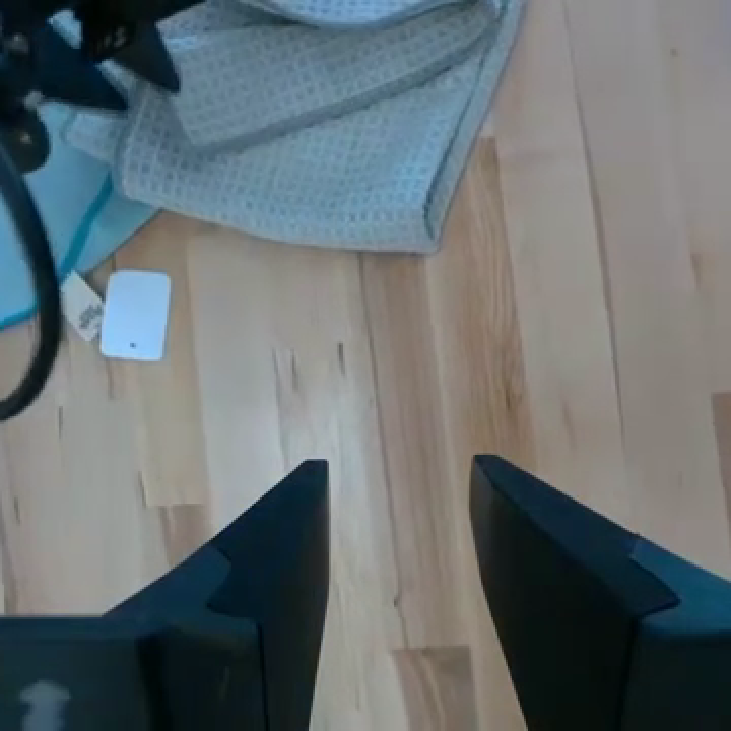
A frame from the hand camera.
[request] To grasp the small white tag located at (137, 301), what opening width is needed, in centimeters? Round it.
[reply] About 4 centimeters.
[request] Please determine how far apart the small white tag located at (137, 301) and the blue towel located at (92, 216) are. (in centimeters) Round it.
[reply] About 6 centimeters.
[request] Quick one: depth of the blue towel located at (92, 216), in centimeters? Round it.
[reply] About 38 centimeters.
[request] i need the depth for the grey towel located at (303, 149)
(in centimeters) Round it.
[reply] About 36 centimeters.
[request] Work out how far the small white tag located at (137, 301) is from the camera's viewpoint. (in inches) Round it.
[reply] About 15 inches.
